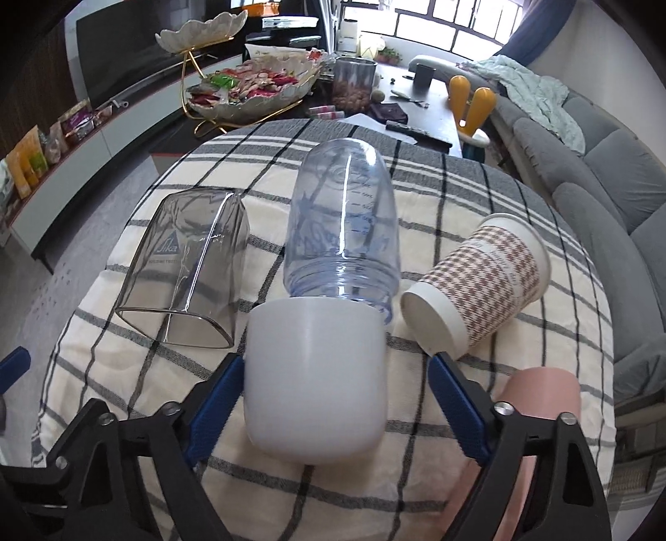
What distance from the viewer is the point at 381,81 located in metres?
0.767

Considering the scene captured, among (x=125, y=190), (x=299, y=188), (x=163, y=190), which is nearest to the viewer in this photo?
(x=299, y=188)

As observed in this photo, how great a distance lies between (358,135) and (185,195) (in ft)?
0.786

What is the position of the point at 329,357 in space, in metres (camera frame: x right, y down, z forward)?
(-0.003, 0.026, 0.091)

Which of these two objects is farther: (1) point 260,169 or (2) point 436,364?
(1) point 260,169

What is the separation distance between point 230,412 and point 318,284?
0.234ft

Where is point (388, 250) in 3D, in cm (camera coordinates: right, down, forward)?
(2.7, -1.9, 13.0)

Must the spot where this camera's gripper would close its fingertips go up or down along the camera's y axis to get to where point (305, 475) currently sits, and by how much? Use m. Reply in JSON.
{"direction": "down", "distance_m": 0.071}

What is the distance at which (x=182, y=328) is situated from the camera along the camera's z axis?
150 mm

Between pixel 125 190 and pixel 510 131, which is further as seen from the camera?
pixel 510 131

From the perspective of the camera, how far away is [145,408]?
0.119m

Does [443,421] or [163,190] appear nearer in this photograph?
[443,421]

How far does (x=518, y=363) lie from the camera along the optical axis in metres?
0.158

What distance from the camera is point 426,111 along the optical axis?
62.0 centimetres

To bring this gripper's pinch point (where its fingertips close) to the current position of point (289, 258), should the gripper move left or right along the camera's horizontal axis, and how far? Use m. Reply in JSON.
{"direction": "left", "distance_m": 0.027}

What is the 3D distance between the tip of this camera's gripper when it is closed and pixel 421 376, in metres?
0.061

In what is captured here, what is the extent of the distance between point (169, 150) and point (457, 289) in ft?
1.988

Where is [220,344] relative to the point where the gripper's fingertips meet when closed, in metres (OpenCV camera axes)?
(-0.075, 0.000, 0.019)

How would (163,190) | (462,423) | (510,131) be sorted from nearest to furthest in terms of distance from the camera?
(462,423) < (163,190) < (510,131)

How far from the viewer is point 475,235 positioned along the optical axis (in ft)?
0.490

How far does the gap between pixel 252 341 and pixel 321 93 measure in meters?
0.717

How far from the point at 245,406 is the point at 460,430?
3.34 inches

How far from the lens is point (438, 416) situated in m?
0.139

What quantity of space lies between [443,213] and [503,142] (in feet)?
5.982

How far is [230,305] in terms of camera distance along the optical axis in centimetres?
13.9

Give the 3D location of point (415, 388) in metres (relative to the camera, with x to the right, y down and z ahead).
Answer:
(0.049, 0.064, 0.147)

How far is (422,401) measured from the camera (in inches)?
5.63
